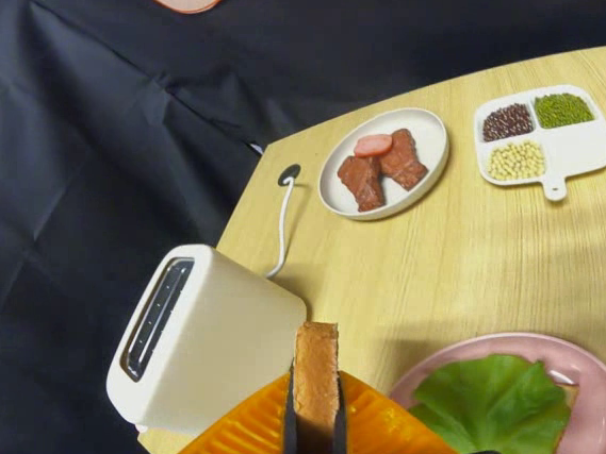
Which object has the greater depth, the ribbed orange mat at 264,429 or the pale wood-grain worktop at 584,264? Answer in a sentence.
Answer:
Out of the ribbed orange mat at 264,429 and the pale wood-grain worktop at 584,264, the one further from the camera is the pale wood-grain worktop.
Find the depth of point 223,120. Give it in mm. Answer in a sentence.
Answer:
The camera sees point 223,120 at a depth of 982 mm.
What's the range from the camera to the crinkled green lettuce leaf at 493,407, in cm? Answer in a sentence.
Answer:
From the viewpoint of this photo, the crinkled green lettuce leaf at 493,407 is 18.7 cm away.
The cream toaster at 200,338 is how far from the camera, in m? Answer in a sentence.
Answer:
The camera is separated from the cream toaster at 200,338 by 0.282 m.
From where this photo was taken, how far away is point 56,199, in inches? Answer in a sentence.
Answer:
The distance from the camera to point 56,199 is 29.4 in.
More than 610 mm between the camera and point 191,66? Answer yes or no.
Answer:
Yes
